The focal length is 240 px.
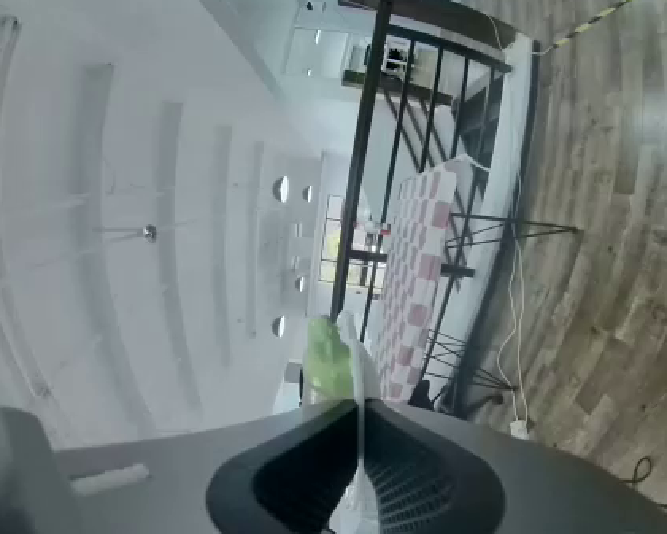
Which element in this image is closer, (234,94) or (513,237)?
(513,237)

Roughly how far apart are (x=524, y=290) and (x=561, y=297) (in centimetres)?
26.8

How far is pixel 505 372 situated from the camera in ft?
3.76

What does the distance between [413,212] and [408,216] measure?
0.07 m

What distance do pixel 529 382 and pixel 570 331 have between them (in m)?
0.38

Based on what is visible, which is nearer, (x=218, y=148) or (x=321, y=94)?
(x=321, y=94)

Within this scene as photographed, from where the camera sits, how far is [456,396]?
4.710ft

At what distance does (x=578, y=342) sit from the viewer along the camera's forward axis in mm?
706

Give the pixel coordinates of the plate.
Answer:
(366,375)

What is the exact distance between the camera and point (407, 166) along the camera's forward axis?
9.075 feet

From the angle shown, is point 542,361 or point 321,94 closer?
point 542,361

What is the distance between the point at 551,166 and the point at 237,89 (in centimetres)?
370.6

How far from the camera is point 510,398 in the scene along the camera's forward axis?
104.6 centimetres

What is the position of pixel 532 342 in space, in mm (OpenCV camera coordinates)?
(1068, 395, 992)

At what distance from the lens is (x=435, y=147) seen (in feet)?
8.77

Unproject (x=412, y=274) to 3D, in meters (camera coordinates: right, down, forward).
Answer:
(0.305, 0.025, 0.899)

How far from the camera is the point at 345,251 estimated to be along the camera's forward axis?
1515 mm

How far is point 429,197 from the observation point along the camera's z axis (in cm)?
80.8
